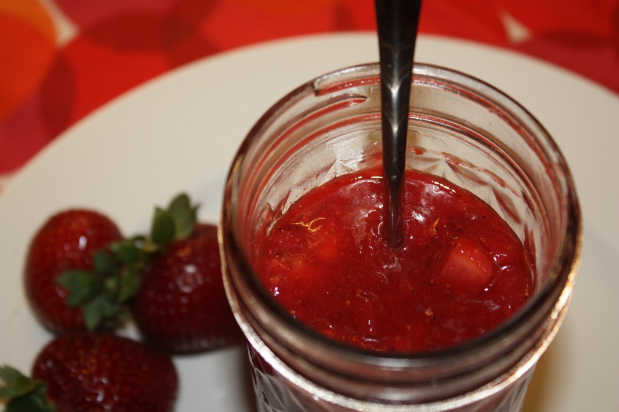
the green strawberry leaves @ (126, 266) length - 1.7 in.
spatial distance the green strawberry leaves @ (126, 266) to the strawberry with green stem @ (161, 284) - 0.5 in.
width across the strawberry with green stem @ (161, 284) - 1.6 in.
